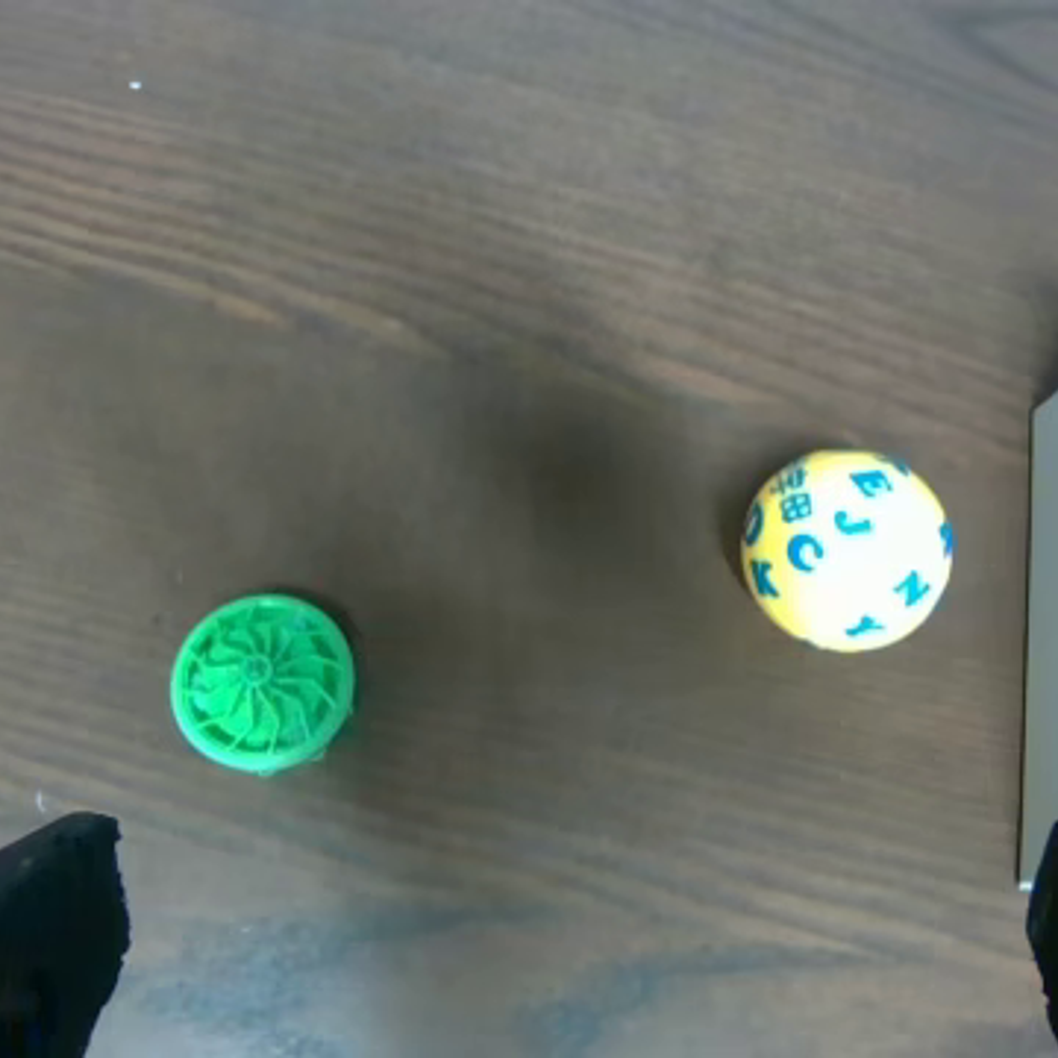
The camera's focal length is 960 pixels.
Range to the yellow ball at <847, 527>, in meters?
about 0.283 meters
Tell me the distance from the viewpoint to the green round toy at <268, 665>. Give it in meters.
about 0.279 meters
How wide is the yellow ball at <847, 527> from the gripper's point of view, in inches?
about 2.5 inches
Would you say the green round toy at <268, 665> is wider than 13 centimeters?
no
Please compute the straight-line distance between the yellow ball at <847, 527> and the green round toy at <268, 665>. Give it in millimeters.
about 175 millimeters
